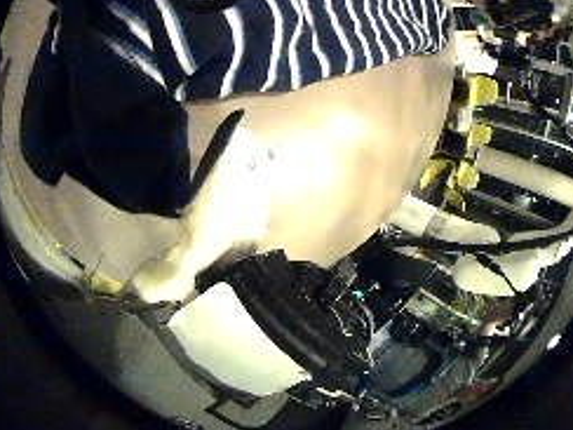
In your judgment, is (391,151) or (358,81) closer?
(358,81)

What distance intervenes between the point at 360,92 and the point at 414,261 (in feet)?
1.635

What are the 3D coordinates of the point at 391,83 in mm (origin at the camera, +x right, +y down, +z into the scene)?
(138, -159, 160)

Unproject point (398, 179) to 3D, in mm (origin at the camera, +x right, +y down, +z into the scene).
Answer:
(206, -50, 293)

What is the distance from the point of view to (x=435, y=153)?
223.2cm

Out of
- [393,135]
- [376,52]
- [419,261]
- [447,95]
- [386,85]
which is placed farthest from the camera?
[419,261]

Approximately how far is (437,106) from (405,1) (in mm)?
256

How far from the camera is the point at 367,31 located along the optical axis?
0.101 metres

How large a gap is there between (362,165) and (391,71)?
13.5 centimetres

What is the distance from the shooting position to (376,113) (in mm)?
179

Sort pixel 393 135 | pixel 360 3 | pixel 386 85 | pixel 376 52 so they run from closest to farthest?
pixel 360 3 < pixel 376 52 < pixel 386 85 < pixel 393 135

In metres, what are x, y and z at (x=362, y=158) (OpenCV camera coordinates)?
(0.099, -0.067, 0.210)

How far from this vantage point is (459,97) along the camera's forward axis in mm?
1451

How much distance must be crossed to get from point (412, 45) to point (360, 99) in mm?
131

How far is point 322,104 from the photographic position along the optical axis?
14.0 cm

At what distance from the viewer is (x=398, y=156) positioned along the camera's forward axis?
10.02 inches

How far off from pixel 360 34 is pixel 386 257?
57.8 centimetres

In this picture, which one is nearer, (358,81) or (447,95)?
(358,81)

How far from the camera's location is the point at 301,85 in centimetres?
11.8

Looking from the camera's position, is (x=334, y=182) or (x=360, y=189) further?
(x=360, y=189)

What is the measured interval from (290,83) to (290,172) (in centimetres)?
8.4

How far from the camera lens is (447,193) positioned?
200.4 centimetres

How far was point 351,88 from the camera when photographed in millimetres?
141
